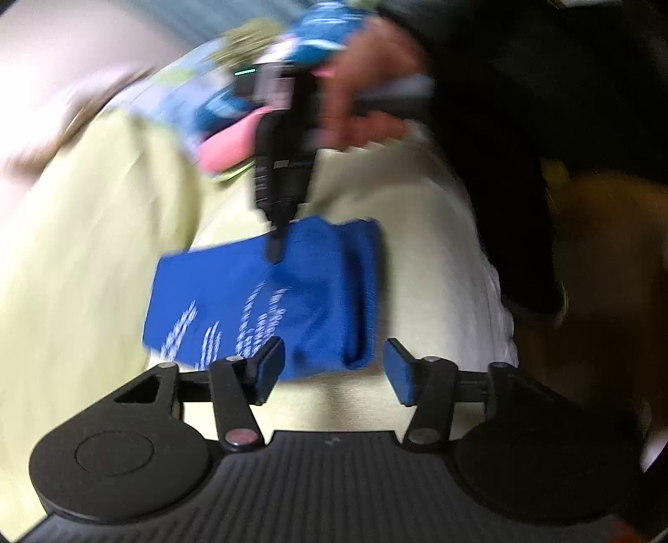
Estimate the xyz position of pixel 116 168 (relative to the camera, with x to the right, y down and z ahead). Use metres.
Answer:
(-0.491, -0.241, 0.547)

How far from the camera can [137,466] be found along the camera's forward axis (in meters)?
0.046

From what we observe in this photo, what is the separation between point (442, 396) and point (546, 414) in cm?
2.9

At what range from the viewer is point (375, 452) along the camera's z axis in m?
0.058

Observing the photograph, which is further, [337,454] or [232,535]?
[337,454]

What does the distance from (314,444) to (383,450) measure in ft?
0.048

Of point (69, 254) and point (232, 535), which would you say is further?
point (69, 254)

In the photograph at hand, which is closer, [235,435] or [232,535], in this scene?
[232,535]

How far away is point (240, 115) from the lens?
2.134ft

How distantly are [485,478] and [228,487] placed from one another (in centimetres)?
4.8

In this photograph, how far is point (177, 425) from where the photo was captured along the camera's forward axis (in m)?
0.062

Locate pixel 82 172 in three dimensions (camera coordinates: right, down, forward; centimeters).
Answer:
(-55.7, -22.7, 49.3)

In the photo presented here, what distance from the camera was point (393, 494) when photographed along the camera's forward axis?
0.153 feet

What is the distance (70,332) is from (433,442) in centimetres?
60.7

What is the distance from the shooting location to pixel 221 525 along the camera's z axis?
37mm

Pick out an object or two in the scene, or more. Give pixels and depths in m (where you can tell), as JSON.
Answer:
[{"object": "blue shopping bag", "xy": [267, 301]}, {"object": "pale green sofa cushion", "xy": [84, 259], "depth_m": 0.460}]

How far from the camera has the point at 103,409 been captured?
0.197 ft

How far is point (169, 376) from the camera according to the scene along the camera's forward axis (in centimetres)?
8.3
